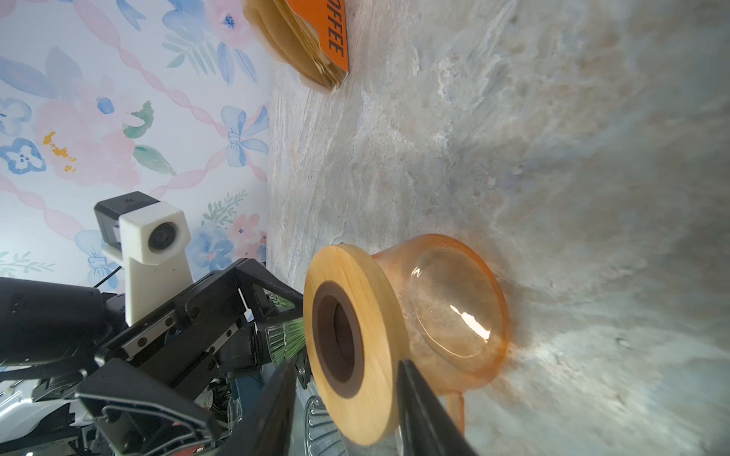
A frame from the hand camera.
The camera sees the spot at (x=353, y=102) at a depth of thirty-one centimetres.
The coffee filter pack near (x=303, y=39) lies at roughly twenty-nine centimetres from the camera.
The depth offset of the spot at (x=283, y=141) relative to the spot at (x=570, y=319) is forty-two centimetres.
